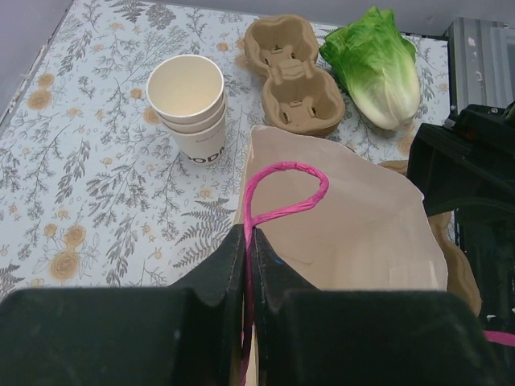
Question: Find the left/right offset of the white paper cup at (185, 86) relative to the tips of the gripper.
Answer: Left 78 millimetres.

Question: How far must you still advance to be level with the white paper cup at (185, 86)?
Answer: 257 millimetres.

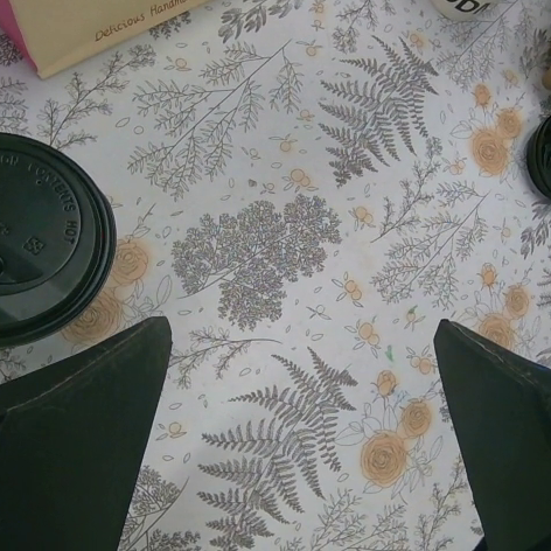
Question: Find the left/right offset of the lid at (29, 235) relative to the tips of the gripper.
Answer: Left 111 millimetres.

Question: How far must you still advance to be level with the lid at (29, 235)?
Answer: 48 millimetres.

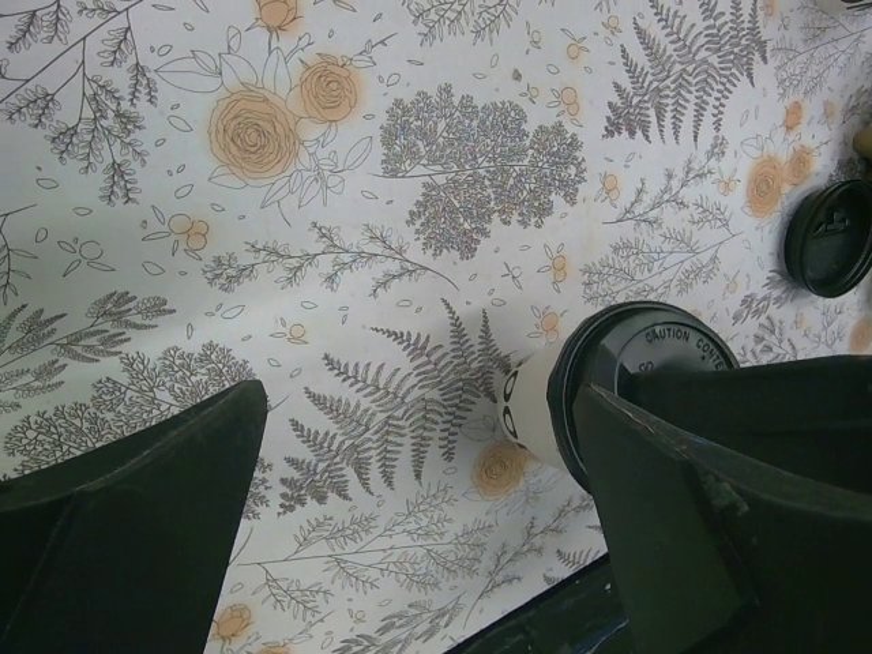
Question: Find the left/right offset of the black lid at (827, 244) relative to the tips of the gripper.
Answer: Right 325 millimetres.

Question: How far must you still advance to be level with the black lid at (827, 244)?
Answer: 247 millimetres.

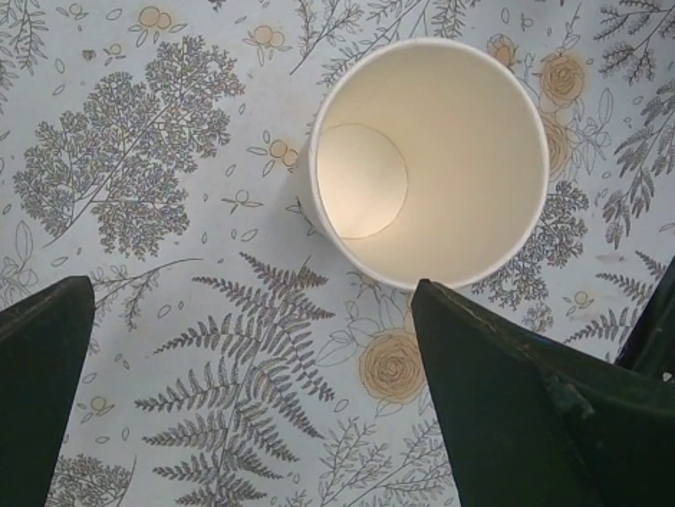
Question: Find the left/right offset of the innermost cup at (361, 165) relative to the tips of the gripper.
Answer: Right 56 millimetres.

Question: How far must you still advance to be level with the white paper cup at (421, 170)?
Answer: 128 millimetres.

